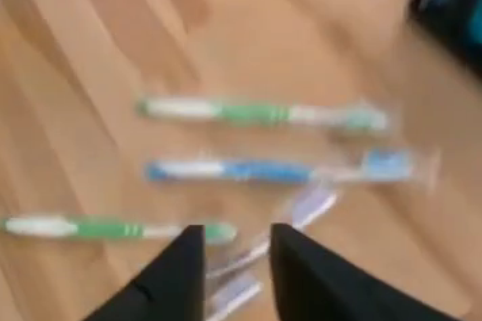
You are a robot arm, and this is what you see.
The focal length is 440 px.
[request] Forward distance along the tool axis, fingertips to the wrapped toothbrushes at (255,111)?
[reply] roughly 226 millimetres
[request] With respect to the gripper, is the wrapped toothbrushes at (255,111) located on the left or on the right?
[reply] right
